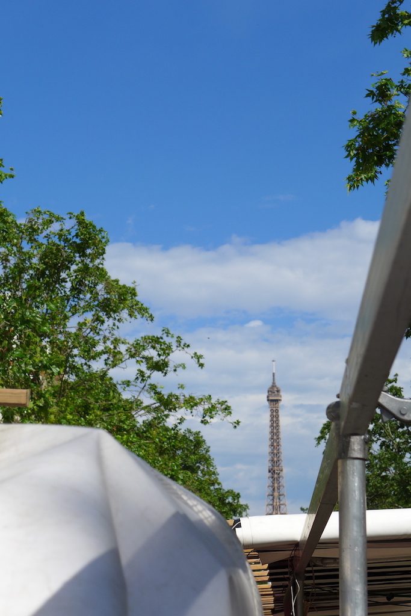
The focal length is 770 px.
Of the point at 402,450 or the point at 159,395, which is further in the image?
the point at 402,450

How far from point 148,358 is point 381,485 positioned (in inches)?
436

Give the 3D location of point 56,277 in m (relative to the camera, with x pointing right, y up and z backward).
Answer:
(-4.70, 0.96, -24.38)

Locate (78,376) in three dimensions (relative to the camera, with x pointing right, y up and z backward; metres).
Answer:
(-3.54, -1.90, -21.47)

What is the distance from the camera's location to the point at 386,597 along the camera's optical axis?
7.85 metres

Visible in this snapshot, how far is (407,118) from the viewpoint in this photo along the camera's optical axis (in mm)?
1668

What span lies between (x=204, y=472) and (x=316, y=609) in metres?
36.5

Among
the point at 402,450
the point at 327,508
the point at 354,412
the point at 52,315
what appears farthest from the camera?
the point at 402,450

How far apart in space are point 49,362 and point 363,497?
973 centimetres

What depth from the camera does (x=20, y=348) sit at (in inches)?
528

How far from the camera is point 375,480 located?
2819cm

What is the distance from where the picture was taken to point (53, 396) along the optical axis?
1842 cm

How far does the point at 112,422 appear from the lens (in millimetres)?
18469

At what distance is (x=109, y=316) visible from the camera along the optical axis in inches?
916

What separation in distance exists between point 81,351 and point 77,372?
0.63 metres

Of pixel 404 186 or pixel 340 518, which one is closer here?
pixel 404 186

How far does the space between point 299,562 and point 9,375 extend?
763 centimetres

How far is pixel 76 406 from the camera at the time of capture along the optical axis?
63.4 ft

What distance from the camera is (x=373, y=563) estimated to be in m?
7.33

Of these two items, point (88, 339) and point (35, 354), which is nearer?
point (35, 354)

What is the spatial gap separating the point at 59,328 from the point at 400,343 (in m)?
20.3

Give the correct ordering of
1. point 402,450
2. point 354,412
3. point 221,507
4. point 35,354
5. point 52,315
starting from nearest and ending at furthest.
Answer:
1. point 354,412
2. point 35,354
3. point 52,315
4. point 402,450
5. point 221,507

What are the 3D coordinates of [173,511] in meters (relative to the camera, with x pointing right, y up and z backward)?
(-0.09, -0.59, -2.23)
